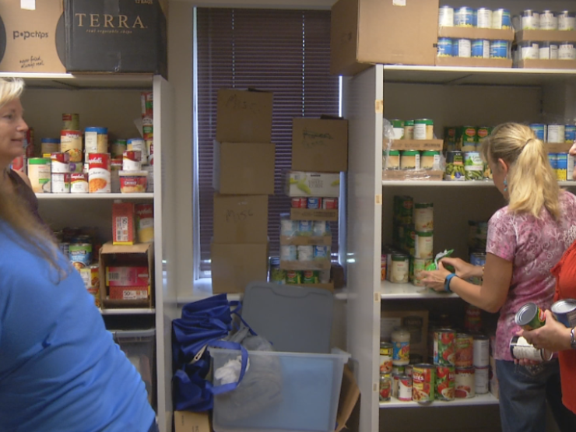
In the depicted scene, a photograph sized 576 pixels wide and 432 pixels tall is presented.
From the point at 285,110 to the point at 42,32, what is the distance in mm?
1273

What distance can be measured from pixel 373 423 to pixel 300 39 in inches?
78.8

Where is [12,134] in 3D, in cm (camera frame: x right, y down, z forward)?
(-91, -27, 200)

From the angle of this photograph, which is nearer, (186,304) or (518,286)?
(518,286)

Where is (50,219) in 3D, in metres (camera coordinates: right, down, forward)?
(-1.19, 0.02, 3.05)

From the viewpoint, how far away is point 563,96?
2.79 meters

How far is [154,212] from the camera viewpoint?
8.40ft

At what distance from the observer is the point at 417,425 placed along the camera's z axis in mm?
3236

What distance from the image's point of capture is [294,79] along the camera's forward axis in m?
3.26

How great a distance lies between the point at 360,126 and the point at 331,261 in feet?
2.62

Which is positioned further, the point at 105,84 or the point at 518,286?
the point at 105,84

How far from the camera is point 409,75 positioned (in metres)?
2.73

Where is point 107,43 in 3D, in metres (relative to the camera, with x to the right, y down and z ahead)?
(-0.71, -0.68, 2.39)

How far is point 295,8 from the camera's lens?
3131mm

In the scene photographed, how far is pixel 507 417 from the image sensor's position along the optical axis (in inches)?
84.7

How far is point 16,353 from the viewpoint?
975 millimetres

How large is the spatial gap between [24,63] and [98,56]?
362mm

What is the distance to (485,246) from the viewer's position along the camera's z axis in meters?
2.80

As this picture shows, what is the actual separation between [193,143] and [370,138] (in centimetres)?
109

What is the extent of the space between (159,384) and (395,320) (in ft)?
3.61

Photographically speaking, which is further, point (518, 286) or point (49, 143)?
point (49, 143)
